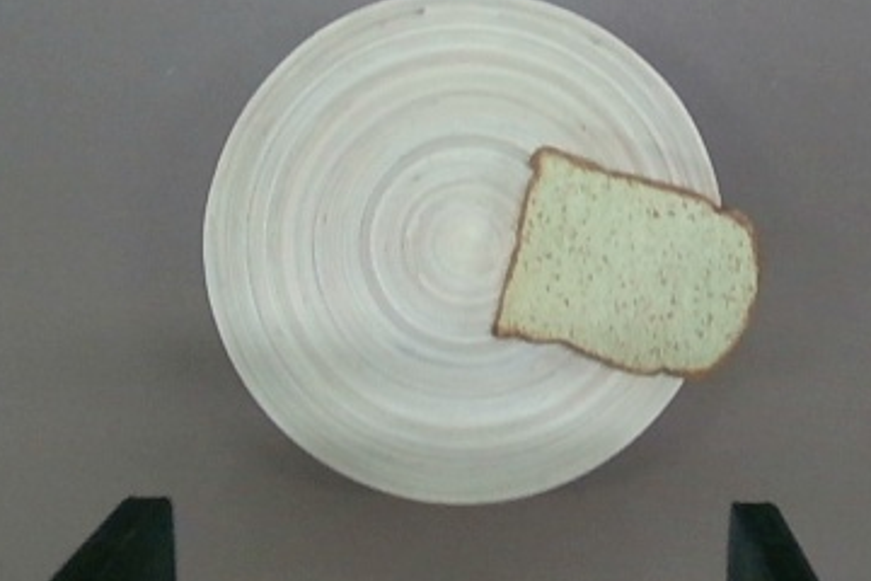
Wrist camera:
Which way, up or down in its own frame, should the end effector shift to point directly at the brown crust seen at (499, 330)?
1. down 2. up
1.
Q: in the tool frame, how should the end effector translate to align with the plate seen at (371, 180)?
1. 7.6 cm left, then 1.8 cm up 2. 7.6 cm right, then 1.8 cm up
1.
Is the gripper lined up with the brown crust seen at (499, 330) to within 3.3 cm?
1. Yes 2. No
2.
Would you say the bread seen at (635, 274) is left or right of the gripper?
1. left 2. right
2.
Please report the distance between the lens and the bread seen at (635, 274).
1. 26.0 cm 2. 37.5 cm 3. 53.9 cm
3.
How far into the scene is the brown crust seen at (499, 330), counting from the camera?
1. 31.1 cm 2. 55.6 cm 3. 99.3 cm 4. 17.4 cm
2.
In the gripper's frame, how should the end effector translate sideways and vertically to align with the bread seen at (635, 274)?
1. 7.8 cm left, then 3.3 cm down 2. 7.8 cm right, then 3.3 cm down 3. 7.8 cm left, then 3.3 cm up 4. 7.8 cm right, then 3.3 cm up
2.
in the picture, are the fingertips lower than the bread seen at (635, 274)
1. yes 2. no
1.
